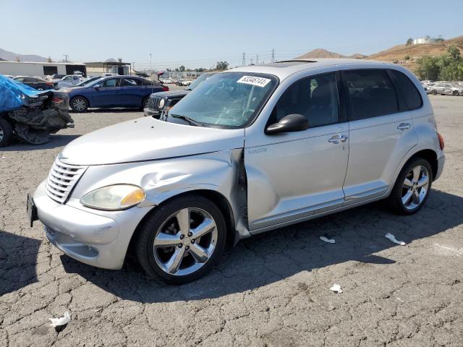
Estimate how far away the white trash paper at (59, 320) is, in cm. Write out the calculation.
Endpoints: (49, 324), (71, 315)
Actual size ≈ 16.5 cm
Size in pixels = √((71 - 49)² + (324 - 315)²) = 24 px
Focal length ≈ 390 px
Distance = focal length · actual size / size in pixels = 390 · 16.5 / 24 = 268.1 cm
